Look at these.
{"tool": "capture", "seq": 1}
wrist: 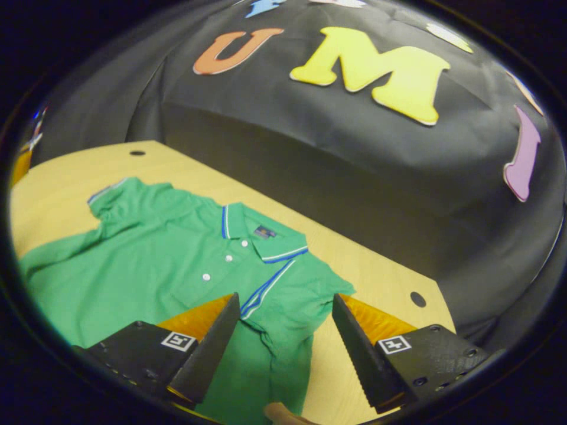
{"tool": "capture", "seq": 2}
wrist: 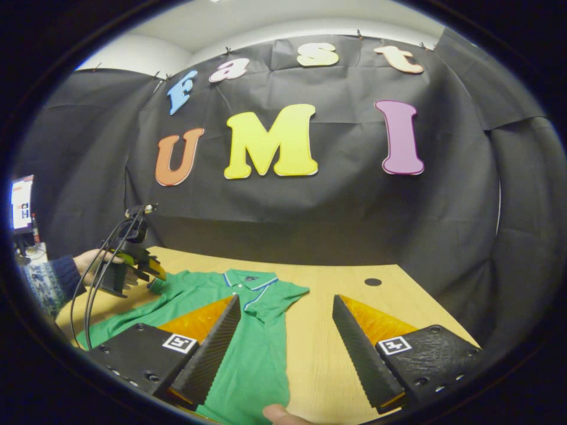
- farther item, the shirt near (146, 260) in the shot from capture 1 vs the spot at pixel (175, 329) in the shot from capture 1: The shirt near (146, 260) in the shot from capture 1
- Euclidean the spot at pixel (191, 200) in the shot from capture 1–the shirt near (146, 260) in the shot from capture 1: 17.2 cm
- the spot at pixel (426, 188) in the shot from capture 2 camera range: 48.2 cm
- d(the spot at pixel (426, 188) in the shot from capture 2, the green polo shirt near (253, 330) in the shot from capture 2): 66.4 cm
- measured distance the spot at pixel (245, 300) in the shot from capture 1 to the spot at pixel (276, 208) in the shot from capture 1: 28.3 cm
